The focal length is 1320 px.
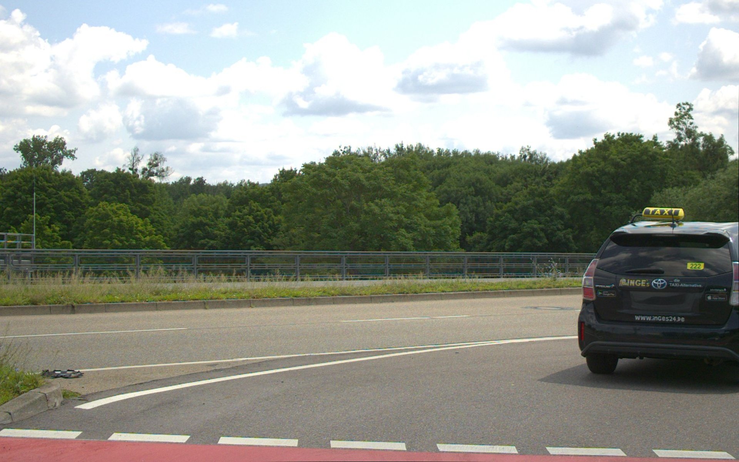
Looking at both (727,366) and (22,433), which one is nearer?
(22,433)

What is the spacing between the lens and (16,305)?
19.8 m

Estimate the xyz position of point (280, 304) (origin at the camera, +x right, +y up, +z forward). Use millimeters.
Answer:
(-1532, -1369, 23324)

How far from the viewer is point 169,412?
9889 mm

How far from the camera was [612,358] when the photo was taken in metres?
12.1

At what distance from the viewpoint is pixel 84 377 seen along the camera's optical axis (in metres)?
11.7

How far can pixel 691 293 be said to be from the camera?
11.6 m

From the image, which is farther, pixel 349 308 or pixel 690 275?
pixel 349 308

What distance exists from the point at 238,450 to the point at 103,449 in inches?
33.4

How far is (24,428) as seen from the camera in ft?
29.4

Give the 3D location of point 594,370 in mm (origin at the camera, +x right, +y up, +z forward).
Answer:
(2183, -1371, 12637)

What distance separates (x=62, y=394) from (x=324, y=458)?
2438mm

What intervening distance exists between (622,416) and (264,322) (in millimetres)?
9566

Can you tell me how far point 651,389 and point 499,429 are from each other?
10.2ft

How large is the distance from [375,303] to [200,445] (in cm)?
1646

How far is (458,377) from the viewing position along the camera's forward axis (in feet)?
41.6

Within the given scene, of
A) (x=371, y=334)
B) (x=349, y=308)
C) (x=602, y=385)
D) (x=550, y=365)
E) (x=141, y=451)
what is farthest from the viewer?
(x=349, y=308)

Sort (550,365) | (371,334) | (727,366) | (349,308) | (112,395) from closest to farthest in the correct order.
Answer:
(112,395) → (727,366) → (550,365) → (371,334) → (349,308)

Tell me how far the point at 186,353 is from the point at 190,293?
321 inches

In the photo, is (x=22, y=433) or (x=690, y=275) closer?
(x=22, y=433)

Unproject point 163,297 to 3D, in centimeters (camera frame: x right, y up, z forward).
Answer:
(-337, -117, 2185)

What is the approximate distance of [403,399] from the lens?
438 inches

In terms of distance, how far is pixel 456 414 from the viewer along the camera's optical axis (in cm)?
1036
